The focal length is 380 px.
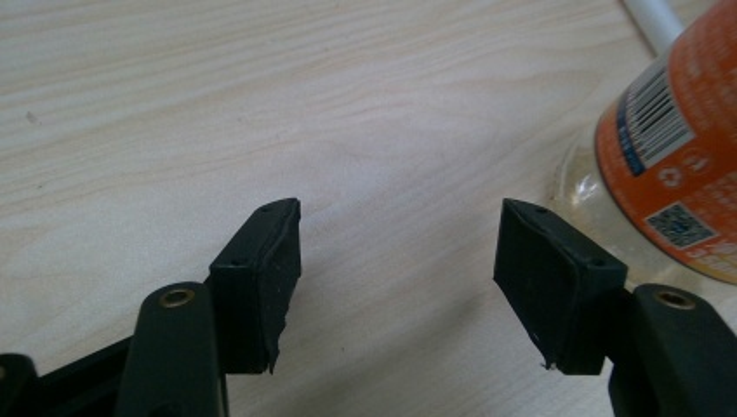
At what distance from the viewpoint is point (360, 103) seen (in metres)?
0.14

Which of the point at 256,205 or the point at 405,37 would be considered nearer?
the point at 256,205

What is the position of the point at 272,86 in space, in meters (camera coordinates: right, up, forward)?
(-0.036, 0.046, 0.141)

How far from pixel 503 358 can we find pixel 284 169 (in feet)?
0.29

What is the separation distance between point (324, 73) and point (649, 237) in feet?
0.38

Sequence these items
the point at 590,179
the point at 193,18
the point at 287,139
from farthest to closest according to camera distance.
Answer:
the point at 193,18 > the point at 287,139 > the point at 590,179

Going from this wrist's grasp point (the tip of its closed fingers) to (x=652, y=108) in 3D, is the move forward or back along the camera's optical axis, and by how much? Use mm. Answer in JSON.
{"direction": "back", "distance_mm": 28}

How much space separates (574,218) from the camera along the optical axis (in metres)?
0.10

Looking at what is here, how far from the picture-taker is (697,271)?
0.295 ft

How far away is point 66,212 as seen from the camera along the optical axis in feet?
0.37

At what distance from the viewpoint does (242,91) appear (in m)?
0.14

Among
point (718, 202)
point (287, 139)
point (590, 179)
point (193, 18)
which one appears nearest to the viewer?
point (718, 202)

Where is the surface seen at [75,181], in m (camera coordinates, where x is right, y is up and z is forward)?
(-0.093, 0.009, 0.118)

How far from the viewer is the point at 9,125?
0.12 meters

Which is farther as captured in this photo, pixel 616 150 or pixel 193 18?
pixel 193 18

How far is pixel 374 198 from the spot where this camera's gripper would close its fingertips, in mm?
17

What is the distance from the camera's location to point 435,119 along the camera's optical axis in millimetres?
140

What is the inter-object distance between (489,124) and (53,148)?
150 mm

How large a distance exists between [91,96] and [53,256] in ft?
0.20

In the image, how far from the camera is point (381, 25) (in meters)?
0.16

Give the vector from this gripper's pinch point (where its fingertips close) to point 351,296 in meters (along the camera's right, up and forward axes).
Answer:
(-0.014, -0.018, -0.004)

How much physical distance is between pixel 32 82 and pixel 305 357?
137 mm

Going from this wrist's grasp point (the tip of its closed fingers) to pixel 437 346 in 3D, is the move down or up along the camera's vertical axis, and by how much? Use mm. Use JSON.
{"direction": "down", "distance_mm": 31}

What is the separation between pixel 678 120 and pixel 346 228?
86mm

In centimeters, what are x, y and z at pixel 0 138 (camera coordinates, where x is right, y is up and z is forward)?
(-12.0, 2.3, 12.3)

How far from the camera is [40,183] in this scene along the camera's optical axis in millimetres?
117

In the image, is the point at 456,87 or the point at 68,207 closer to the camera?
the point at 68,207
